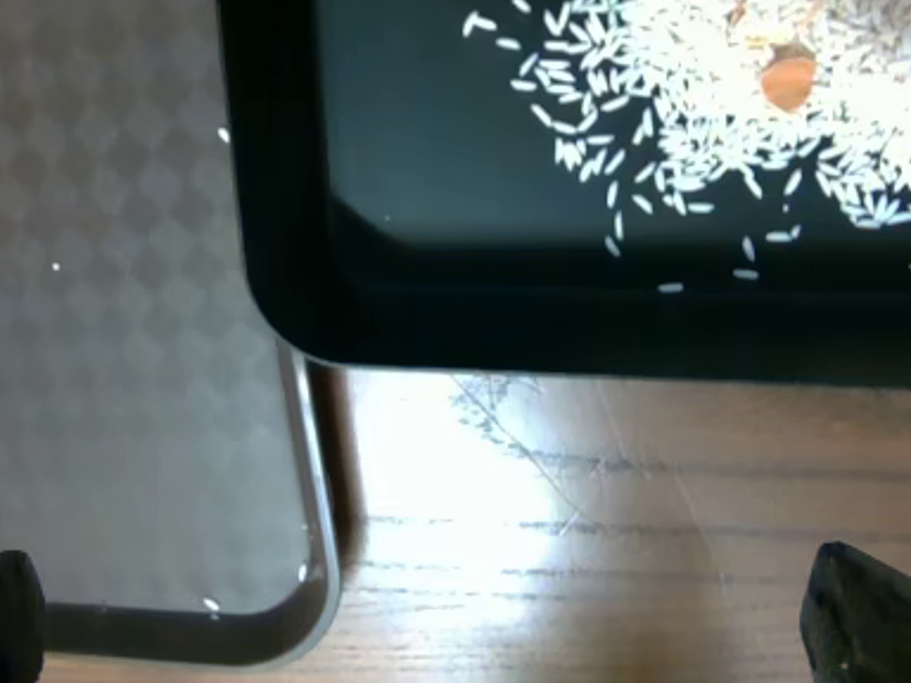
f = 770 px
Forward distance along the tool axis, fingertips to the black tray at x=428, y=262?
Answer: approximately 14 centimeters
